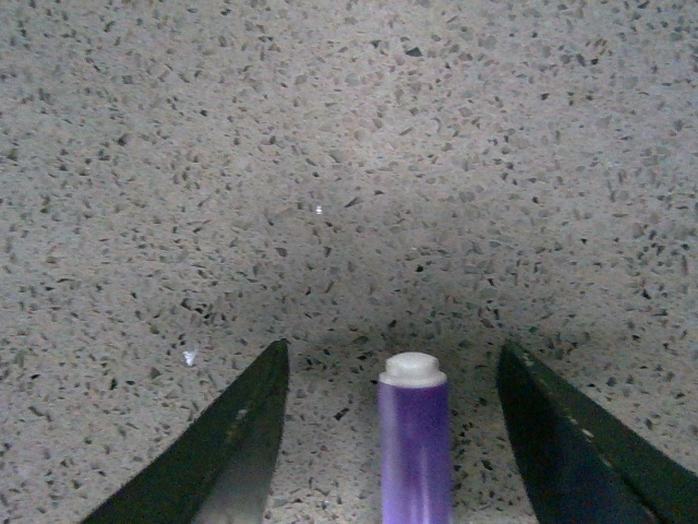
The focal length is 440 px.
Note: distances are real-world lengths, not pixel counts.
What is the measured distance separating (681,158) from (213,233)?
118mm

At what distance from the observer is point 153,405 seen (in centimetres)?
10.9

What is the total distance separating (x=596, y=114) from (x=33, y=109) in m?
0.149

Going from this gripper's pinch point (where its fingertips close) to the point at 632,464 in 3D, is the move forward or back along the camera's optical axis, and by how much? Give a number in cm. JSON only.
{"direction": "back", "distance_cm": 3.8}

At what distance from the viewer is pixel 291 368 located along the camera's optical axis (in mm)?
108

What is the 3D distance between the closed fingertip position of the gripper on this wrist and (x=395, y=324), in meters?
0.010

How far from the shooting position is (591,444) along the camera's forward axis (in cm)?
6.7

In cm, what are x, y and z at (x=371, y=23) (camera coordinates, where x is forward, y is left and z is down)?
(11.4, -0.6, -6.4)

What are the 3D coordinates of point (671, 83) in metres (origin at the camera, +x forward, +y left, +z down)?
(0.108, -0.081, -0.046)

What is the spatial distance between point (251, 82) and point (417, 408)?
91 millimetres

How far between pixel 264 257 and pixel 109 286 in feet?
0.136

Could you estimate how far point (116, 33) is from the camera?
0.118 meters

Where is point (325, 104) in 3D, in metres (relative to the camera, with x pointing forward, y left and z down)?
(0.113, 0.006, -0.042)

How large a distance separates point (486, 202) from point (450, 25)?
1.88 inches

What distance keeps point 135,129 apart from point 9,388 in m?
0.075

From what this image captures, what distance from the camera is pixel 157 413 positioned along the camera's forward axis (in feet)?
0.357

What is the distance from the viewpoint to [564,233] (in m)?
0.107

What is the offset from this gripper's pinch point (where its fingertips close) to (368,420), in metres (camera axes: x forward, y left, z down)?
(0.004, 0.004, 0.016)

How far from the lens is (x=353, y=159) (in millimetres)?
111

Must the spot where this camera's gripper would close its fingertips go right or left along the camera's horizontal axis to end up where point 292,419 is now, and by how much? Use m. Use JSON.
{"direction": "left", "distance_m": 0.023}

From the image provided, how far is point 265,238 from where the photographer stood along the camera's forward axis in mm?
111

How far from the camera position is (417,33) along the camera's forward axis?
0.371 feet
